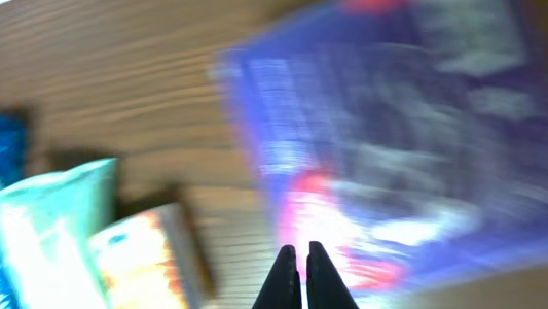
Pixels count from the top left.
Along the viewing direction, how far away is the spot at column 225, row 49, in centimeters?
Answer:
About 21 cm from the camera.
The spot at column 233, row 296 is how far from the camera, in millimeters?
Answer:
219 mm.
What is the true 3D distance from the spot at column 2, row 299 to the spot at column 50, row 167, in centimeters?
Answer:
They're about 10 cm apart.
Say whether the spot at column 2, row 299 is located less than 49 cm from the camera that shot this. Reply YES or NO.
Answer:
YES
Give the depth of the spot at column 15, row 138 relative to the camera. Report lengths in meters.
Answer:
About 0.26 m.
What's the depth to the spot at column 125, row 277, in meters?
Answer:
Approximately 0.21 m.
